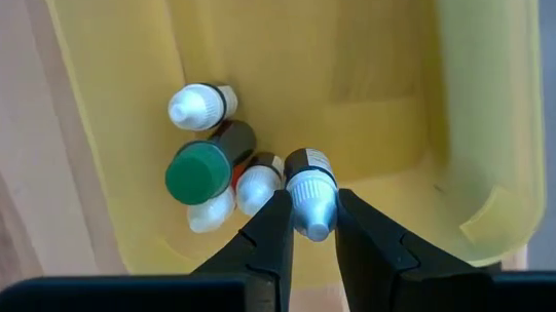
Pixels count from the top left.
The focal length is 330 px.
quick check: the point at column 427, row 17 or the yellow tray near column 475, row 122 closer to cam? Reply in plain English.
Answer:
The yellow tray near column 475, row 122, by the look of it.
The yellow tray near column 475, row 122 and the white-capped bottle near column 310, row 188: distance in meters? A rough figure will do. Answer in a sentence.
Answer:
That's roughly 0.07 meters.
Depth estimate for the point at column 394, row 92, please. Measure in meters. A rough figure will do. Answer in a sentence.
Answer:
Its depth is about 0.15 meters.
